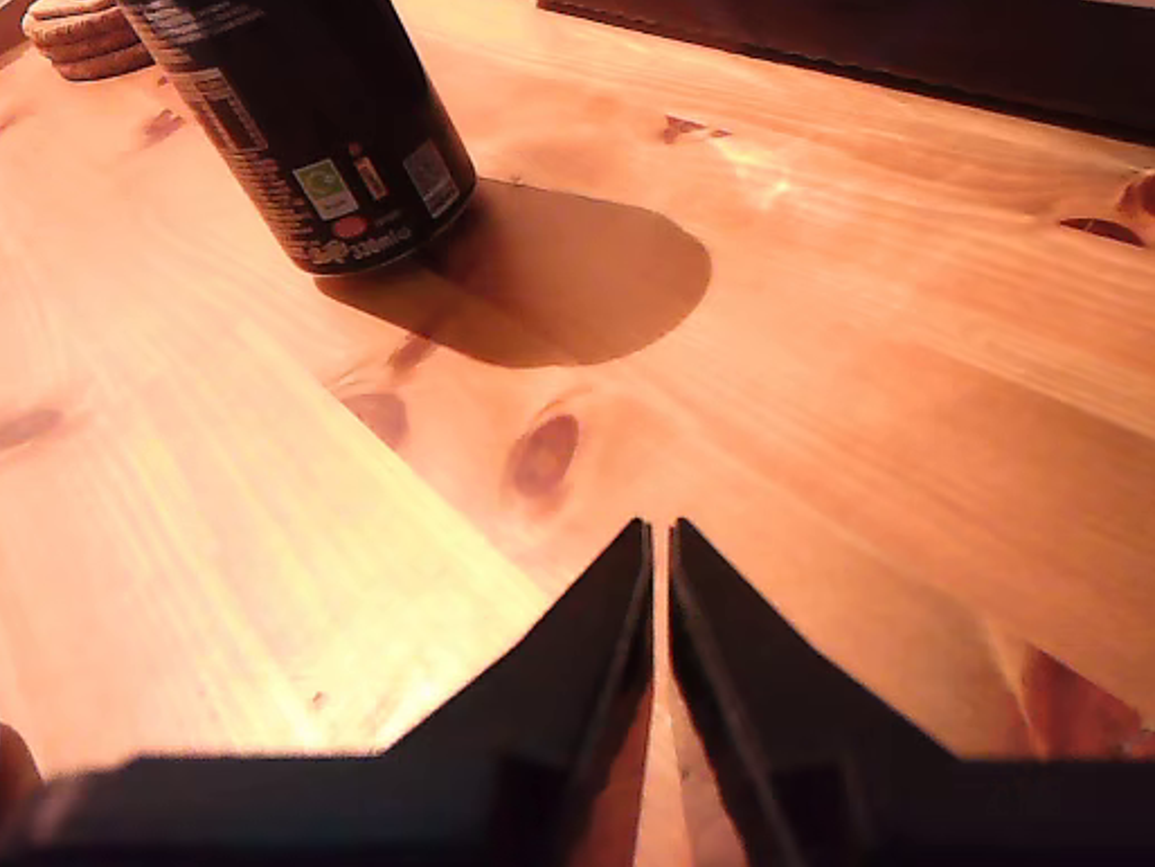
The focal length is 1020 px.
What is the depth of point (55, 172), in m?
0.489
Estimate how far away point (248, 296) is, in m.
0.331
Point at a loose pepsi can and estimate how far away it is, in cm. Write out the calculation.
Pixel: (291, 59)
Opposite edges: (196, 120), (394, 8)
Size in the image = sqrt((394 - 196)**2 + (120 - 8)**2) = 227 px
True size ~ 6.3 cm
Distance = focal length * true size / size in the image = 1020 * 6.3 / 227 = 28.3 cm
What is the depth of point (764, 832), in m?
0.077
